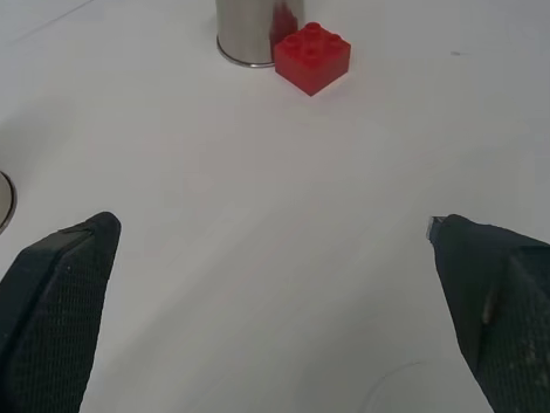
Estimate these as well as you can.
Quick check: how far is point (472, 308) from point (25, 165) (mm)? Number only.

246

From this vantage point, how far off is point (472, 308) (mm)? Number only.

87

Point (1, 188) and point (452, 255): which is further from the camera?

point (1, 188)

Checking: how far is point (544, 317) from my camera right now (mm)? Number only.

68

